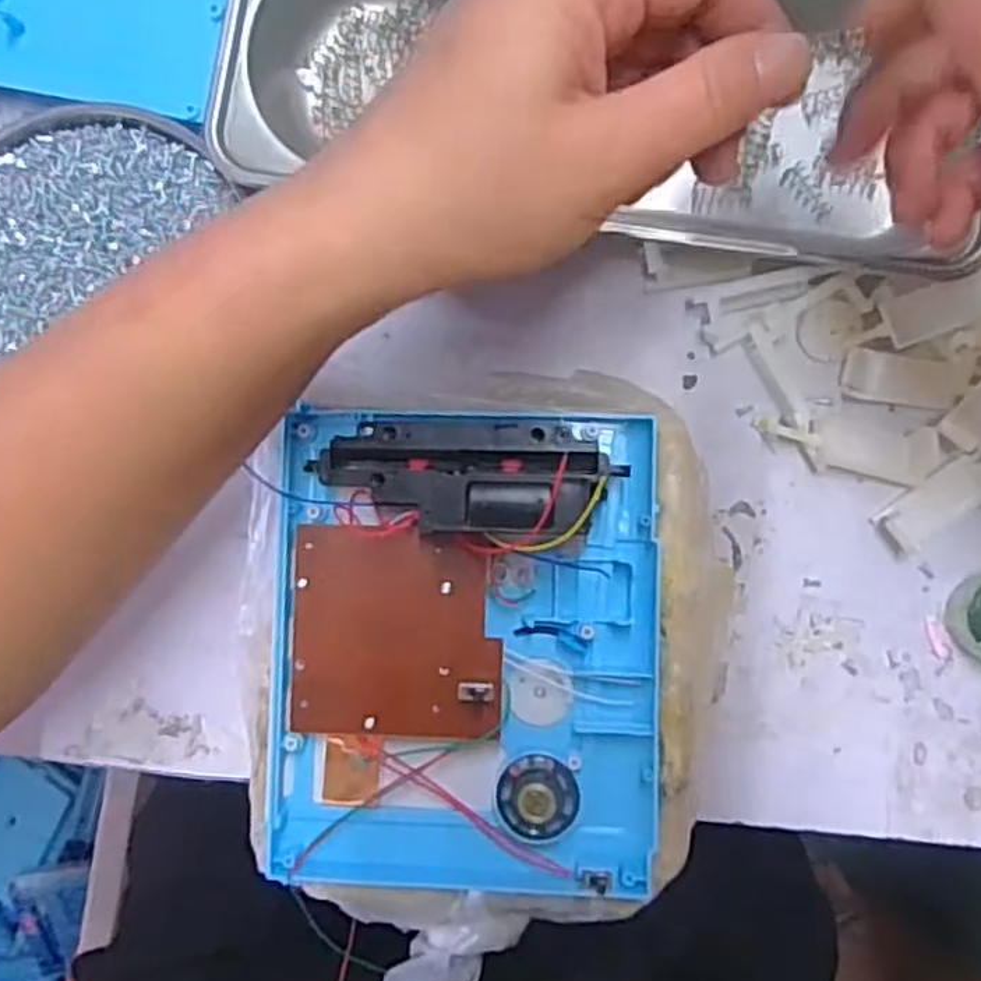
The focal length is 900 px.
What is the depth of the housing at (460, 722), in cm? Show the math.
Edge pixels: (457, 412), (457, 893)
Real span ≈ 16.4 cm
Span in pixels = 893 - 412 = 481 px
Depth = focal length × real span / span in pixels = 900 × 16.4 / 481 = 30.7 cm
